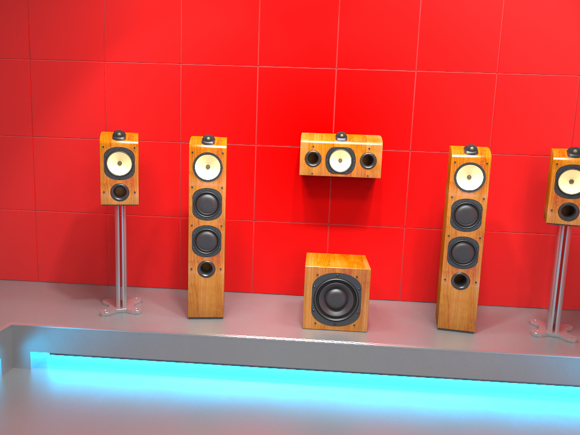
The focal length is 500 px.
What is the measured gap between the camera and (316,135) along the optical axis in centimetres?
310

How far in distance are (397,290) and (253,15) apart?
2016 mm

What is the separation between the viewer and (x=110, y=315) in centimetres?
290

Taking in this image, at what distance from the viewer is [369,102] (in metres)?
3.20

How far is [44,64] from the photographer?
3286mm

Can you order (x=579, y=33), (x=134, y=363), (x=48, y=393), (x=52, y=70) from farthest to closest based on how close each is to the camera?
(x=52, y=70) → (x=579, y=33) → (x=134, y=363) → (x=48, y=393)

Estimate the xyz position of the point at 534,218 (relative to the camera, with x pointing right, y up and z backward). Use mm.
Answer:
(1578, -5, -3243)

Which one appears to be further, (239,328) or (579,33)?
(579,33)

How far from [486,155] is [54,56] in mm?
2747

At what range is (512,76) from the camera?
3.13 m

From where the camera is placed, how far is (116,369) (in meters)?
2.77

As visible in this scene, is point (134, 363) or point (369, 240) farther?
point (369, 240)

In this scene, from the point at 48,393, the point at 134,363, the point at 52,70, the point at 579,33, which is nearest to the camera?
the point at 48,393

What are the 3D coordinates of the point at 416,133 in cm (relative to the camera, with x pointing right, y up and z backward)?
(81, 54, -321)

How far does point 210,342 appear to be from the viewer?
2658mm

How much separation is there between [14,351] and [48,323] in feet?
0.78

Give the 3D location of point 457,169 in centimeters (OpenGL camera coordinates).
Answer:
(91, 26, -272)

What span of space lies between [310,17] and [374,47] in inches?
17.4

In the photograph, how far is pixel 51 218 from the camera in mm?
3433

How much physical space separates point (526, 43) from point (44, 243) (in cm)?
341

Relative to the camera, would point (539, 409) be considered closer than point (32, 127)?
Yes

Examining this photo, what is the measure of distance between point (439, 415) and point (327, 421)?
1.82ft

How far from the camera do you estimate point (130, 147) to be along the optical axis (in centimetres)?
280
